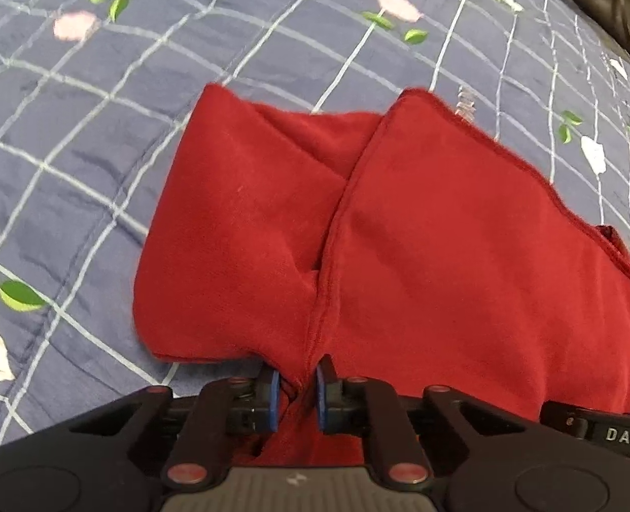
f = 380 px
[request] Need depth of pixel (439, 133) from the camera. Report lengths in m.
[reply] Approx. 0.228 m
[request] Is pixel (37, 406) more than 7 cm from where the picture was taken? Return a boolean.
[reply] True
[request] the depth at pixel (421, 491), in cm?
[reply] Approx. 5.5 cm
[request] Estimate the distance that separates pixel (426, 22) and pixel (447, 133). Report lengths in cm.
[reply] Approx. 18.4 cm
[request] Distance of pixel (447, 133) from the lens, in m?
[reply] Approx. 0.230 m
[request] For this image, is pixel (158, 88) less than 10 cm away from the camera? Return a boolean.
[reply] False
